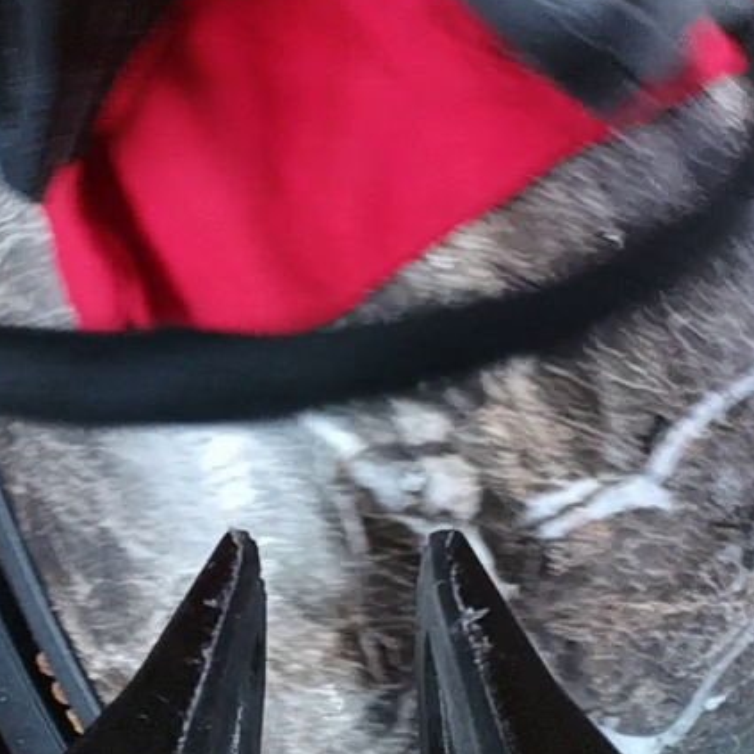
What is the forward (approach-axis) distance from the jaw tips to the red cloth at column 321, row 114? 7.2 centimetres
